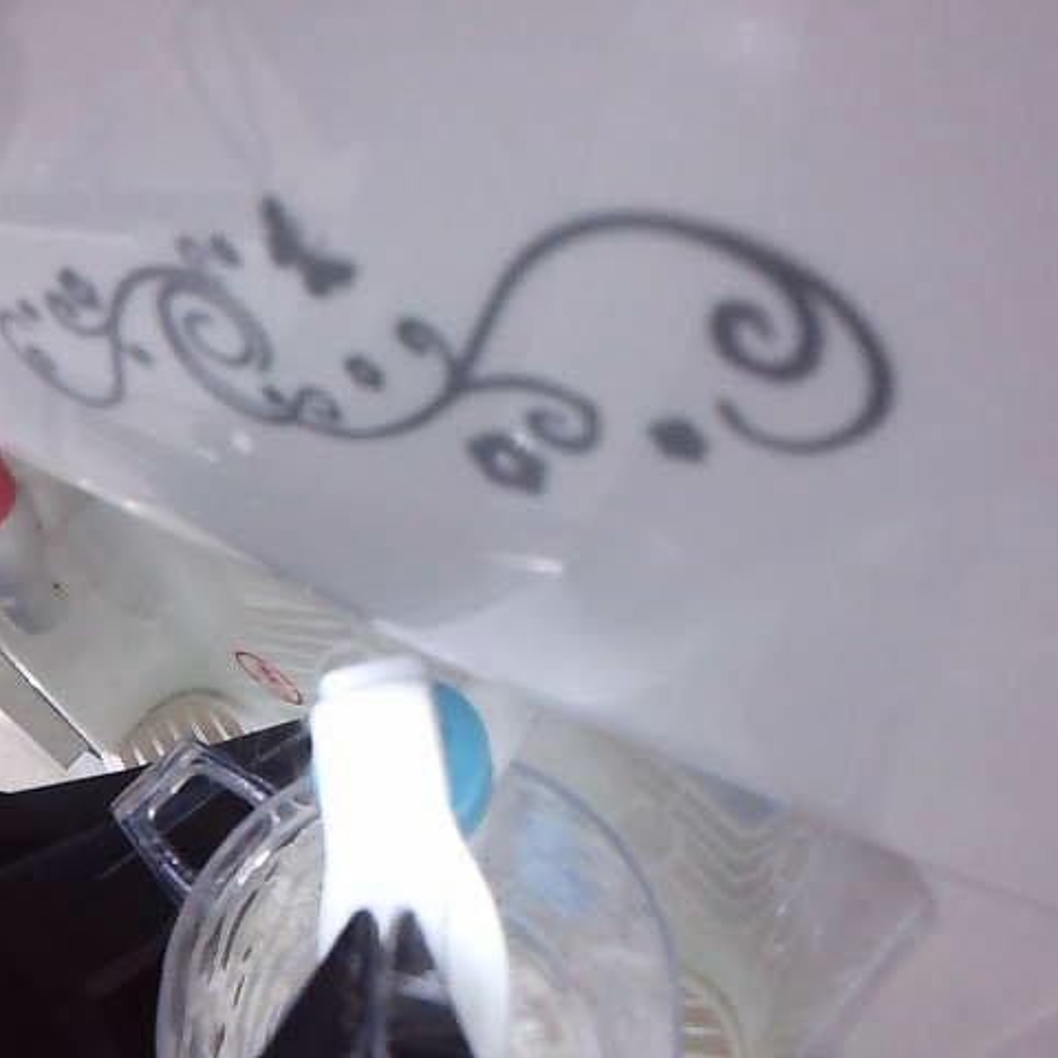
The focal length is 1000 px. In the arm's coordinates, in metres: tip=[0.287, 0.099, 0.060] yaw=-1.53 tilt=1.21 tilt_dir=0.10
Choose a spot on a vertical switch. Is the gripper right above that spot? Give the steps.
Vertical switch: at (391, 814)
Spot straight below the gripper: (382, 926)
Error right in the image: about -0.001 m
Error up in the image: about 0.012 m
Image right, in the arm's axes = (cos(yaw), sin(yaw)) = (cos(-1.53), sin(-1.53)) = (0.041, -0.999)
Image up, in the arm's axes = (-sin(yaw), cos(yaw)) = (0.999, 0.041)
Move = error right * image right + error up * image up = -0.001 * (0.041, -0.999) + 0.012 * (0.999, 0.041) = (0.012, 0.001) m
New position = tip + move = (0.287, 0.099) + (0.012, 0.001) = (0.299, 0.100) m
Distance to move = sqrt(0.012^2 + 0.001^2) = 0.012 m
Lined up (within 0.02 m)? 0.012 < 0.02, so yes
